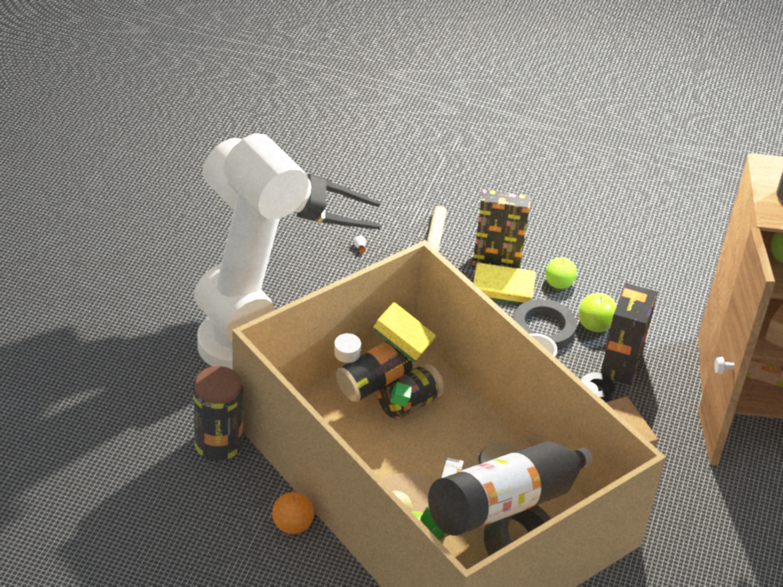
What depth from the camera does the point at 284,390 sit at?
2.569 meters

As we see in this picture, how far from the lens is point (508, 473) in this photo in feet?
8.015

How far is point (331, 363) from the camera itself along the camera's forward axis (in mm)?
2862

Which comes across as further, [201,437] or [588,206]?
[588,206]

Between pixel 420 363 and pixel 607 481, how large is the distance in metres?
0.443

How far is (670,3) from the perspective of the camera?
12.601 feet

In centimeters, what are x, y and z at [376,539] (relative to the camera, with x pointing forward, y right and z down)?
(250.7, -2.3, 37.9)

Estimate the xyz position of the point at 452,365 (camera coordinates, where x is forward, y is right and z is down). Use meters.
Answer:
(2.908, 0.109, 0.129)

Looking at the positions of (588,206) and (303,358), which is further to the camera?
(588,206)

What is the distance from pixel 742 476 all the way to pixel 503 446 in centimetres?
41.5

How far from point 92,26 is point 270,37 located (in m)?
0.394

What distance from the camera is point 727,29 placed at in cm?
377.6

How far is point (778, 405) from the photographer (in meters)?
2.897

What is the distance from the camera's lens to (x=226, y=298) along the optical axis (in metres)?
2.797

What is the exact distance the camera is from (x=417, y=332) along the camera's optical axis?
9.090ft

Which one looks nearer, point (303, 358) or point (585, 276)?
point (303, 358)

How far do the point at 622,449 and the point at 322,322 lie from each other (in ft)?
1.832

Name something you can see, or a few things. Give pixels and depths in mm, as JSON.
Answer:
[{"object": "box", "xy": [628, 333], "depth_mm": 2838}, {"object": "cap", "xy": [347, 348], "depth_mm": 2742}]
